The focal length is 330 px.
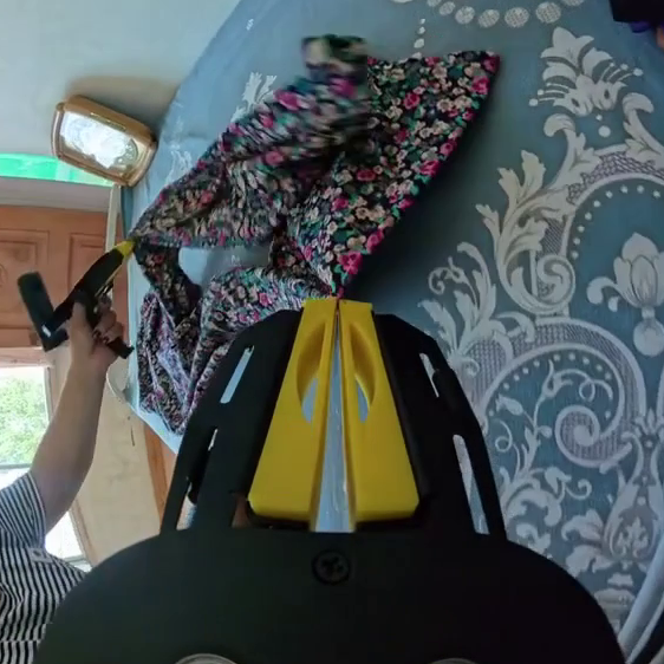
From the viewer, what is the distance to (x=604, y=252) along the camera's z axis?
0.111 m

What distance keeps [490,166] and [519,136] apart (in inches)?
0.85

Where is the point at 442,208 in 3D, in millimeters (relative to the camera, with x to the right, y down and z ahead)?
(61, -67, 169)

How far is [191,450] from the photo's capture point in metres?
0.070

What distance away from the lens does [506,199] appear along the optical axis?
0.464 ft

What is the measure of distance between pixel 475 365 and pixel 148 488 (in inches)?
134.28

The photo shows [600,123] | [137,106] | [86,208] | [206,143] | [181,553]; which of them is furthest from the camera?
[86,208]

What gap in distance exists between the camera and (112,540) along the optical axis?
93.53 inches

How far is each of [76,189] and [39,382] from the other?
1.799 m

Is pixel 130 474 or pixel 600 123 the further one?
pixel 130 474

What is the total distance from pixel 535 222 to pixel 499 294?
39 mm

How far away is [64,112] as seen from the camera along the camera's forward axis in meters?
0.514

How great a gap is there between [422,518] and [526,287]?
0.398 ft

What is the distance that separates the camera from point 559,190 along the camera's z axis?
12.2 cm

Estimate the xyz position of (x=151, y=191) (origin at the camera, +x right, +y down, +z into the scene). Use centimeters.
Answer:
(-45.2, -34.5, 70.9)

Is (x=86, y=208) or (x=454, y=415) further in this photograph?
(x=86, y=208)

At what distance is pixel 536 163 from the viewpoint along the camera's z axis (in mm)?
127

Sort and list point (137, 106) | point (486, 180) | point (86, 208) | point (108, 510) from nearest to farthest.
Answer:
point (486, 180), point (137, 106), point (86, 208), point (108, 510)

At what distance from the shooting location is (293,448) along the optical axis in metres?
0.071

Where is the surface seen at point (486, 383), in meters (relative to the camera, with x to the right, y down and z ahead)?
(0.078, 0.027, 0.157)

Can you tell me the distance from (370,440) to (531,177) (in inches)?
5.57

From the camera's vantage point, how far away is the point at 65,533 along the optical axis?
2.242 meters

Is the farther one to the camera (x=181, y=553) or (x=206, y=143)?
(x=206, y=143)
